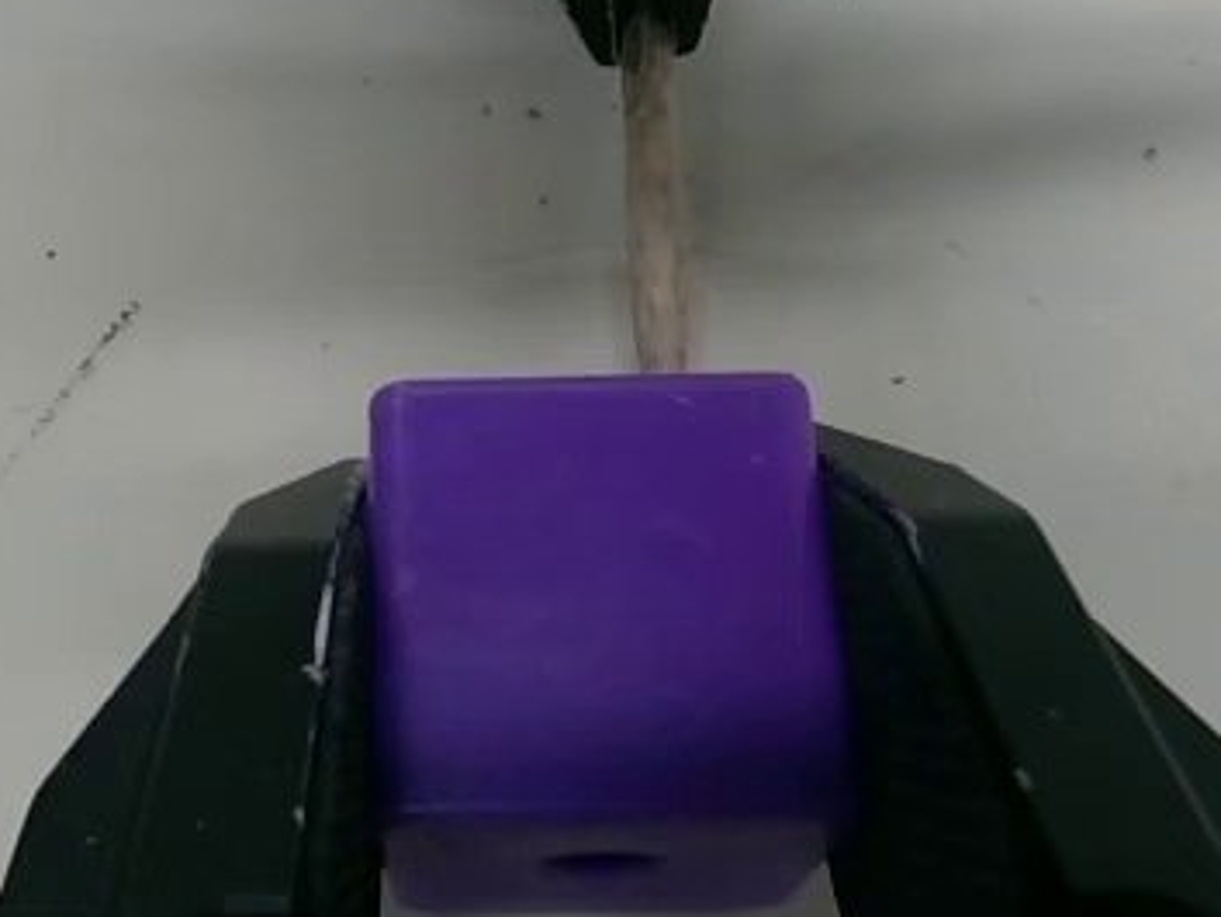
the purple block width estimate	2.7 cm.
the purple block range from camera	7.8 cm.
